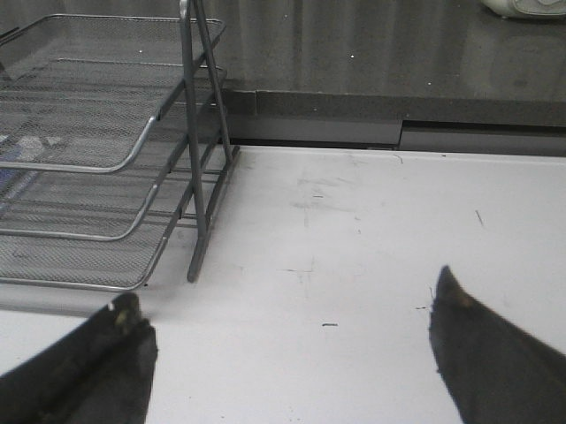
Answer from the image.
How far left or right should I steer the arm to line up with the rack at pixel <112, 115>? Probably 177 mm left.
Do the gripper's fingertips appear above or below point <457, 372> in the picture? In the picture, the gripper's fingertips are above point <457, 372>.
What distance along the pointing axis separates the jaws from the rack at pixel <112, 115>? Approx. 351 mm.
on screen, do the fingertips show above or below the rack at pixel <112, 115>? The fingertips appear below the rack at pixel <112, 115> in the photo.
